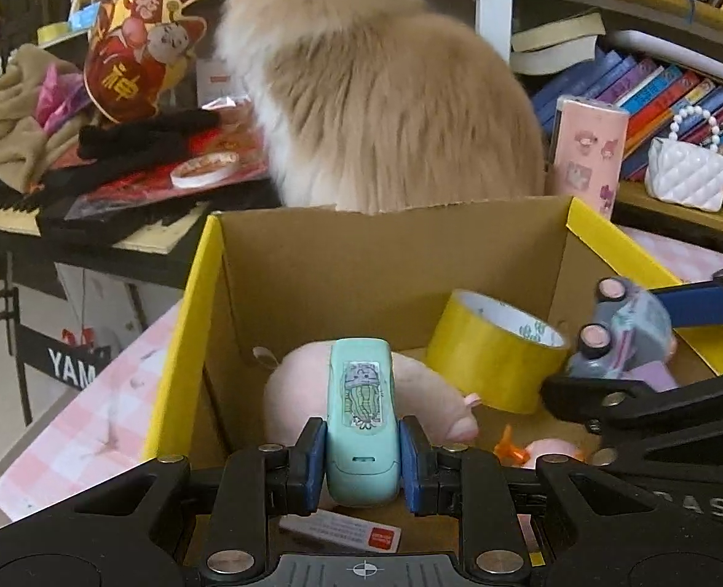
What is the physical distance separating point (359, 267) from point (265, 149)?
0.21m

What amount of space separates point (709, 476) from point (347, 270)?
23.2 centimetres

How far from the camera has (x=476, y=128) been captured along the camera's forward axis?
35.1 centimetres

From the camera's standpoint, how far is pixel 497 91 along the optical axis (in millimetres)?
357

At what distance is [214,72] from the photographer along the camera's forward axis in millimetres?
742

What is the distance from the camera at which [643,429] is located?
106 millimetres

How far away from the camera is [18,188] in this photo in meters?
0.64

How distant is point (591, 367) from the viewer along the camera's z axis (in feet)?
0.49

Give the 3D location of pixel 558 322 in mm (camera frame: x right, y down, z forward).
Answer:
(145, 20, 316)

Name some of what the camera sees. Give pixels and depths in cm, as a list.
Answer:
- cardboard box (390,256): 28.2 cm
- pink plush toy (298,385): 20.6 cm
- small flat packet (341,532): 18.0 cm
- cat (366,77): 34.5 cm
- mint-green toy car (363,415): 14.2 cm

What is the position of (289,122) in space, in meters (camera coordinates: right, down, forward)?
(-0.062, -0.149, 0.377)

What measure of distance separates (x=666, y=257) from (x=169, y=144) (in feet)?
2.22

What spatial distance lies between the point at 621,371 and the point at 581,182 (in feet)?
1.19

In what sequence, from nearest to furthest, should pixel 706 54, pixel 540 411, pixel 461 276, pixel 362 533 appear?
pixel 362 533 < pixel 540 411 < pixel 461 276 < pixel 706 54

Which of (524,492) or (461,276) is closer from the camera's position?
(524,492)

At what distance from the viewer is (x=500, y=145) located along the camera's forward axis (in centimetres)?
36.1

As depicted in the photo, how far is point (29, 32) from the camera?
1.07m

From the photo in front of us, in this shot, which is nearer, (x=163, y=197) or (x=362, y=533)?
(x=362, y=533)
